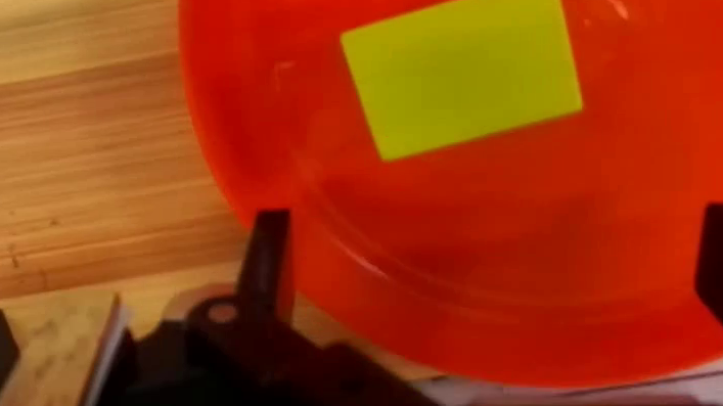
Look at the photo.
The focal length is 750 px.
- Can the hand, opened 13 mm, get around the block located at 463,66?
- No
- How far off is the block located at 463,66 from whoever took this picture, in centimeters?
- 15 cm, roughly.
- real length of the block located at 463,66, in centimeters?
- Around 4 cm, longest side.
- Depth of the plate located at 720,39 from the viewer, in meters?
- About 0.18 m from the camera.
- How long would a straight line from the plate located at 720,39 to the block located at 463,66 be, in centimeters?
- Around 8 cm, point to point.
